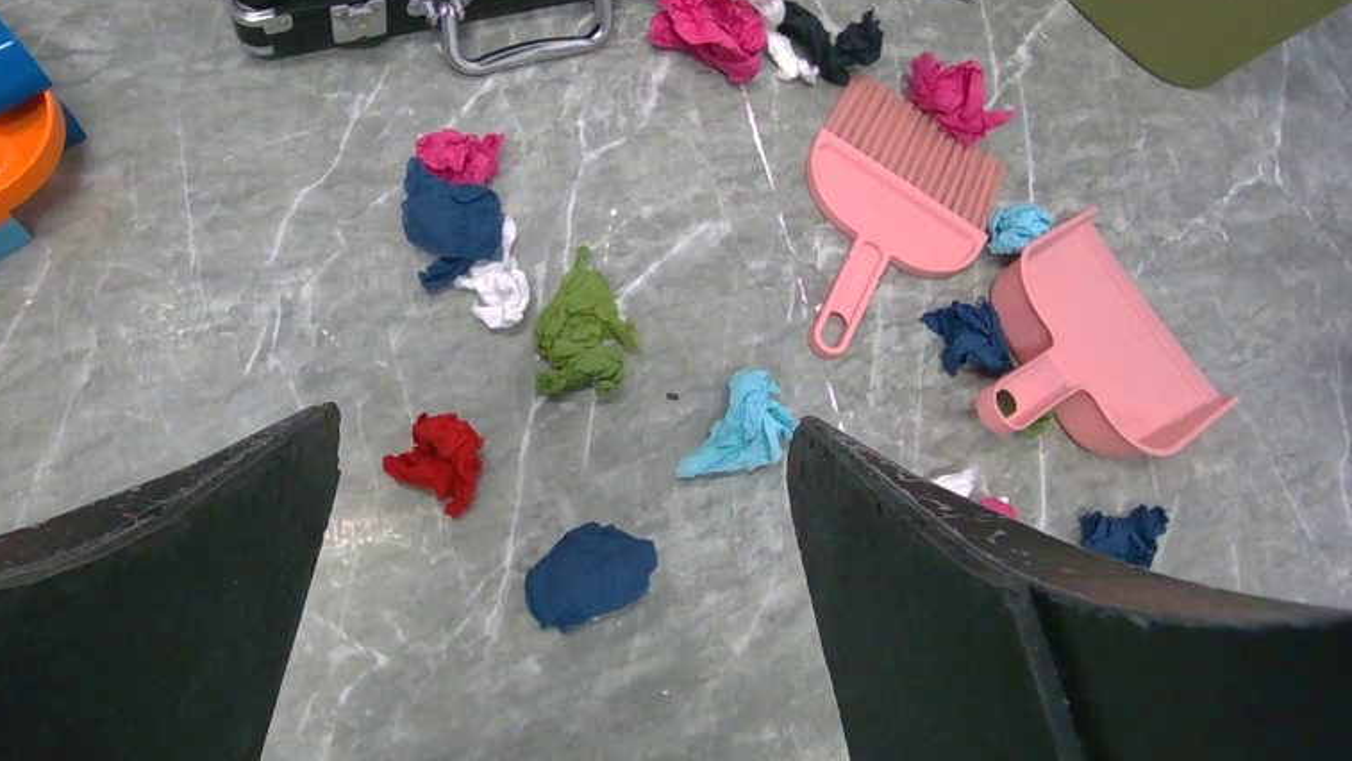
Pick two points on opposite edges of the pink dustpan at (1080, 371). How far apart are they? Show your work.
Actual size: about 11.9 cm
Edges: (1004, 271), (1142, 452)
Size in pixels = sqrt((1142 - 1004)^2 + (452 - 271)^2) = 228 px
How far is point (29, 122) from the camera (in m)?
0.332
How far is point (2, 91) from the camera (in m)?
0.320
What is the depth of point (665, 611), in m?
0.355
